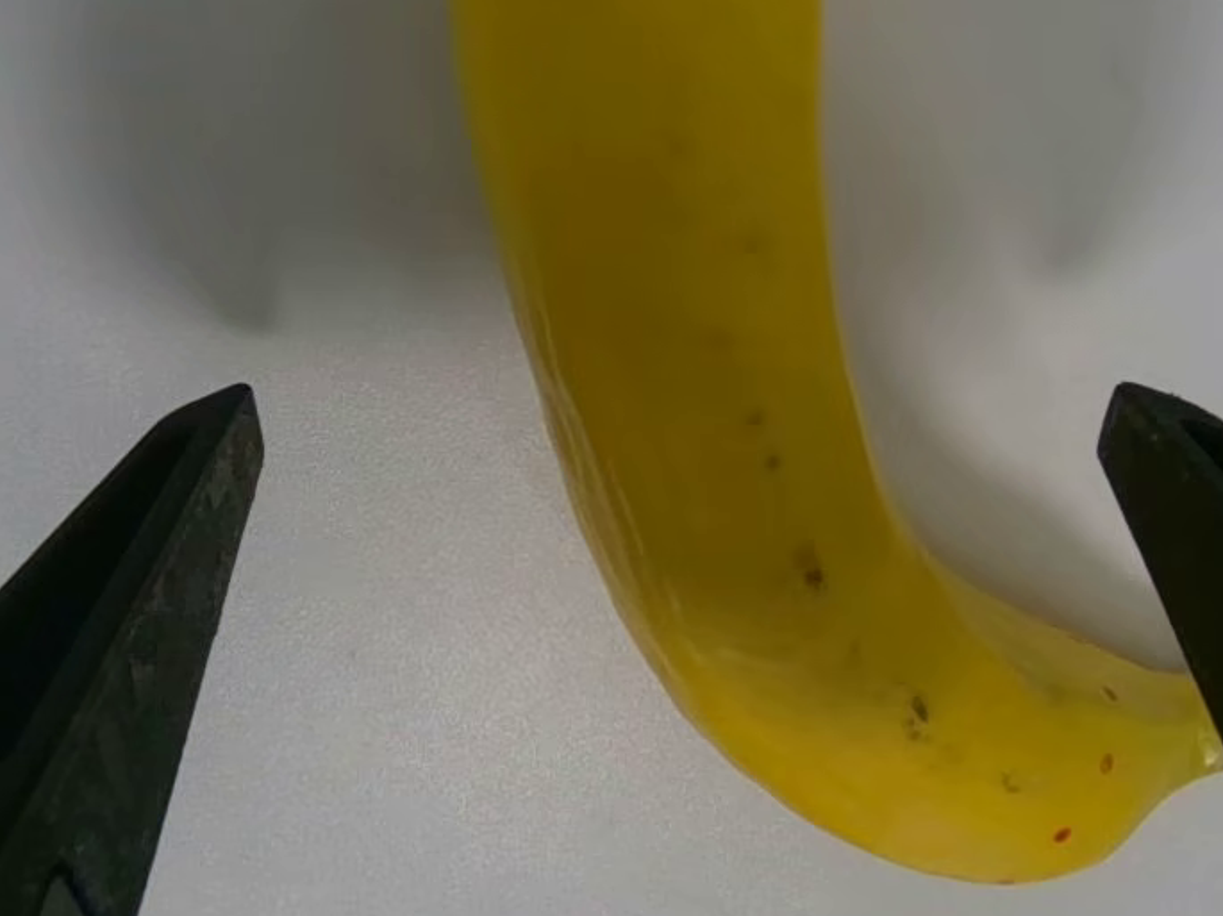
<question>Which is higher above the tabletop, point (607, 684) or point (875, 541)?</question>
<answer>Point (875, 541)</answer>
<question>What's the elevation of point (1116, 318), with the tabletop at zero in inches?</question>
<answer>Around 0.0 inches</answer>
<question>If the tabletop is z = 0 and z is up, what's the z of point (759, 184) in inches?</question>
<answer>Around 1.4 inches</answer>
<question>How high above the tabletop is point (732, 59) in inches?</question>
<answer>Around 1.4 inches</answer>
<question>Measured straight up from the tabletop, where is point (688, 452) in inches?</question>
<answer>Around 1.4 inches</answer>
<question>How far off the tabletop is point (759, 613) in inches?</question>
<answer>Around 1.5 inches</answer>
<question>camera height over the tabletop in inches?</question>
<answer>Around 5.5 inches</answer>
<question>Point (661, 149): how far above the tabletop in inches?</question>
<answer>Around 1.4 inches</answer>
